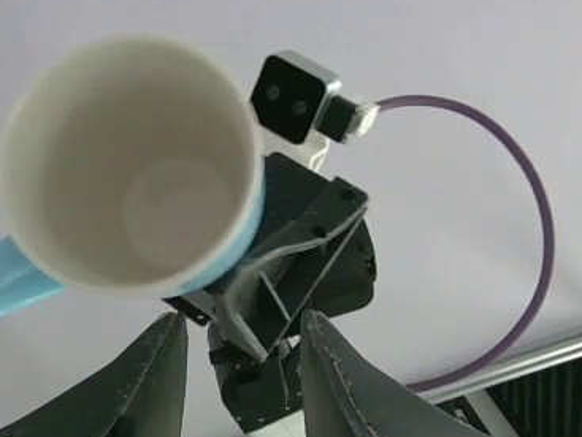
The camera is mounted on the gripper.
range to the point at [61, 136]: 0.20 m
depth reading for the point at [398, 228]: 0.80 m
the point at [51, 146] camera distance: 0.19 m
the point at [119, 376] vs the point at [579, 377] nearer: the point at [119, 376]
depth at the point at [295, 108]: 0.35 m
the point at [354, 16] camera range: 0.66 m
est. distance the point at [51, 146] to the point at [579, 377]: 3.88 m
